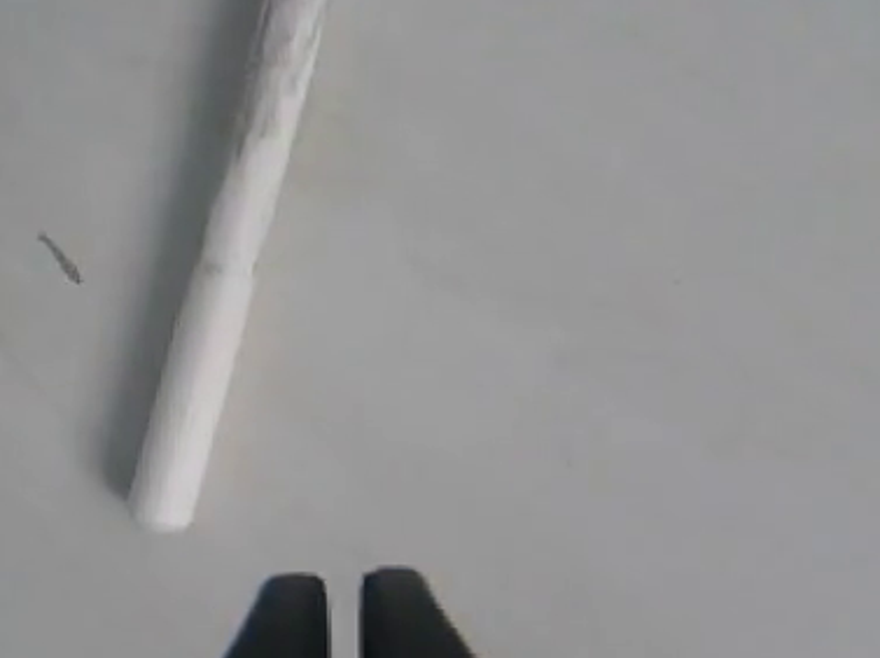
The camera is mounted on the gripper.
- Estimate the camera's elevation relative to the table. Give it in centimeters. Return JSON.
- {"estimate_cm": 24.2}
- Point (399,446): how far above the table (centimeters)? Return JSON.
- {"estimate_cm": 0.0}
